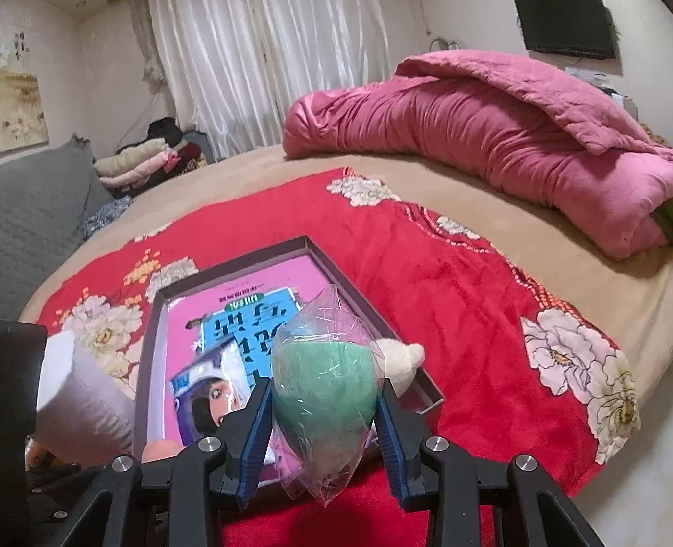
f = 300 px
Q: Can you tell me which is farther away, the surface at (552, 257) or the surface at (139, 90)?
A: the surface at (139, 90)
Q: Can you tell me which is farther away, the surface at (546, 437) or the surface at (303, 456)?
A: the surface at (546, 437)
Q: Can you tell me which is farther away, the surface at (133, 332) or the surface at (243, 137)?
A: the surface at (243, 137)
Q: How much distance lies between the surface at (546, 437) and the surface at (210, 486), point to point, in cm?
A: about 22.5 cm
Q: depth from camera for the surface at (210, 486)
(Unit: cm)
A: about 5.8 cm
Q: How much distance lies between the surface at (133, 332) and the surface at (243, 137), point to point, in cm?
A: about 269.8 cm
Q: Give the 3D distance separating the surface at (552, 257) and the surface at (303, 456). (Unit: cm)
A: about 39.6 cm
